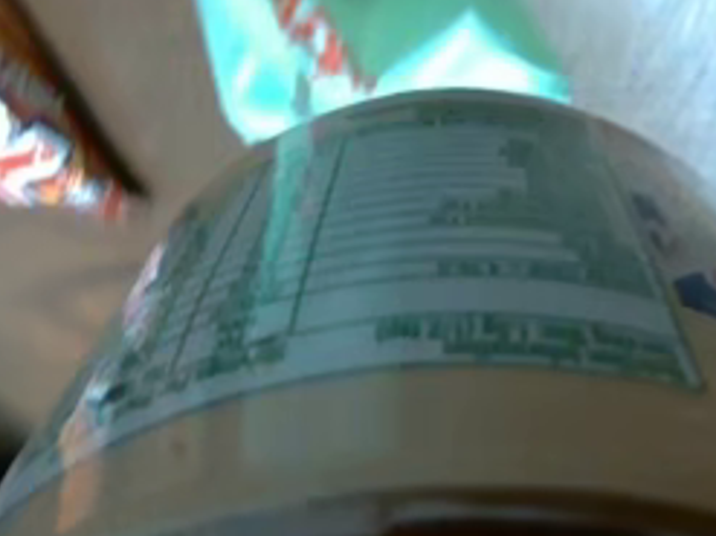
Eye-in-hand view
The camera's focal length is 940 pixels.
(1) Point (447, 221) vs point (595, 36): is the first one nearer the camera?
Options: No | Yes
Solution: Yes
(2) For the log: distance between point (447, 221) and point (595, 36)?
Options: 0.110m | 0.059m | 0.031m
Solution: 0.110m
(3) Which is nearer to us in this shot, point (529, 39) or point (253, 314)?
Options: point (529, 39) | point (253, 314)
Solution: point (253, 314)
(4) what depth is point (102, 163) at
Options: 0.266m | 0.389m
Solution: 0.266m
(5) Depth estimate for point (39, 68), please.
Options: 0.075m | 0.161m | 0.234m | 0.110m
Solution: 0.234m
